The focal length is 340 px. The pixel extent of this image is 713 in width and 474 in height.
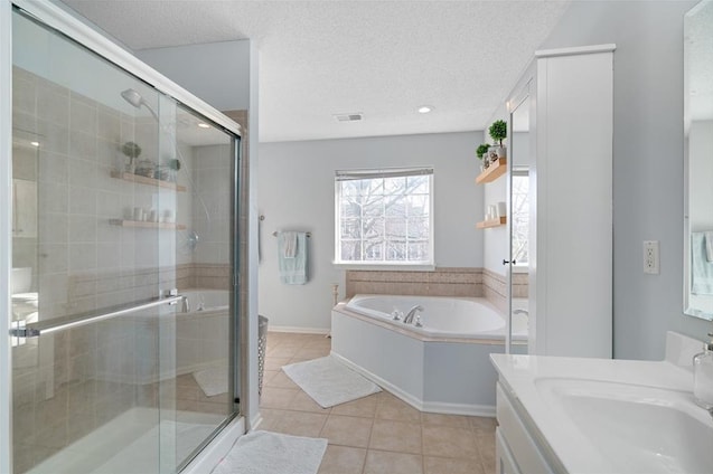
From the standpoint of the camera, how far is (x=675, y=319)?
1012 mm

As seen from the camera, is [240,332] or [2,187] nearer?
[2,187]

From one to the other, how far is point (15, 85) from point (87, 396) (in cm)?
133

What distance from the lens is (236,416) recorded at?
6.62 ft

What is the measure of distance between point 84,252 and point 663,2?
236cm

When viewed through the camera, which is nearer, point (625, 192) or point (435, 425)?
point (625, 192)

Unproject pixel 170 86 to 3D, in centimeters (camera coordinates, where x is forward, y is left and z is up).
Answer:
(155, 86, 69)

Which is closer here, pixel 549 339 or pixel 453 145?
pixel 549 339

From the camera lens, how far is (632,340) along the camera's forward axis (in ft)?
4.02

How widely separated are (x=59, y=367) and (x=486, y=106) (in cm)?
341

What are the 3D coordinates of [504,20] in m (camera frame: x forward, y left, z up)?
(1.84, -0.81, 1.19)

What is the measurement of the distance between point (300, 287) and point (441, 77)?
2812 millimetres

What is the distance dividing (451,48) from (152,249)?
81.4 inches

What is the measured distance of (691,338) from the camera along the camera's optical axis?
0.92 m

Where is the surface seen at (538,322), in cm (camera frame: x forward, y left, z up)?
(138, -75, -35)

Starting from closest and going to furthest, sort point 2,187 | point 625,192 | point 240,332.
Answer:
point 2,187, point 625,192, point 240,332

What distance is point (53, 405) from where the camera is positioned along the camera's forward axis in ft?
4.72

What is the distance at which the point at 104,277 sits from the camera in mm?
1525

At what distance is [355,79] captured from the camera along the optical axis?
99.7 inches

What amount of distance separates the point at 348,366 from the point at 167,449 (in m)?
1.73

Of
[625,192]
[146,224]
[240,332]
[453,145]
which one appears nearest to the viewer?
[625,192]

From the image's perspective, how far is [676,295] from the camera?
1.01 metres

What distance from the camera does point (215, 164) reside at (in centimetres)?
193
